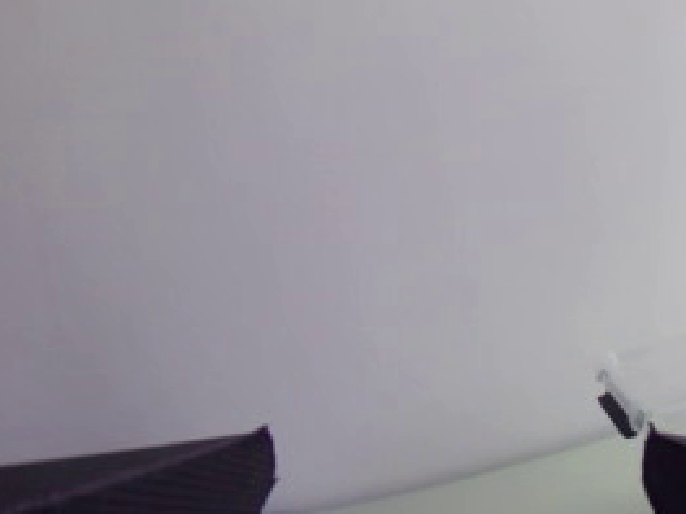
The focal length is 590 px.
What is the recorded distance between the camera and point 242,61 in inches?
31.55

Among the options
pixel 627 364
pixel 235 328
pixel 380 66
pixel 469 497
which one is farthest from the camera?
pixel 235 328

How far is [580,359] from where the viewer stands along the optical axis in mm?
728

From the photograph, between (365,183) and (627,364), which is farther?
(365,183)

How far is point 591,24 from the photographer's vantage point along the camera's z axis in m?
0.705

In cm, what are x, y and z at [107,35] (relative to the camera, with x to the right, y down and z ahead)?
(-38.6, -35.0, 84.3)

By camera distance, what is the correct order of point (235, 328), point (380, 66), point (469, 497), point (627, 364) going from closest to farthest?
point (627, 364) → point (469, 497) → point (380, 66) → point (235, 328)

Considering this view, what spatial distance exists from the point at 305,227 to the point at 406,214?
13.8cm

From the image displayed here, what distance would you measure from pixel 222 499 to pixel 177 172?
793mm

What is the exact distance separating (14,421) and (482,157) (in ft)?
2.975

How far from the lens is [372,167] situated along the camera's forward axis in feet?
2.535

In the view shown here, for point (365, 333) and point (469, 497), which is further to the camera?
point (365, 333)

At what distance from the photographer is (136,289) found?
0.853 metres

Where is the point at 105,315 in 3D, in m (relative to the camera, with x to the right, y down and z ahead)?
(-0.375, 0.085, 0.867)

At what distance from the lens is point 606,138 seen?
0.710 metres

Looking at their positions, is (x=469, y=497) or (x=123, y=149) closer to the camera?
(x=469, y=497)

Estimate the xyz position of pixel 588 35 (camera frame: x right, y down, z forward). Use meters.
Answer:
(0.319, -0.308, 0.707)

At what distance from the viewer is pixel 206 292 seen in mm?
828

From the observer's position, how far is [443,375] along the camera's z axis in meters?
0.766

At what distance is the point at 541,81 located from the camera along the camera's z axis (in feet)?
2.372

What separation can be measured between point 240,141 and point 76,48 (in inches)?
13.93

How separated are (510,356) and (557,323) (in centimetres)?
7.7

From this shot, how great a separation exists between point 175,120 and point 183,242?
177 mm
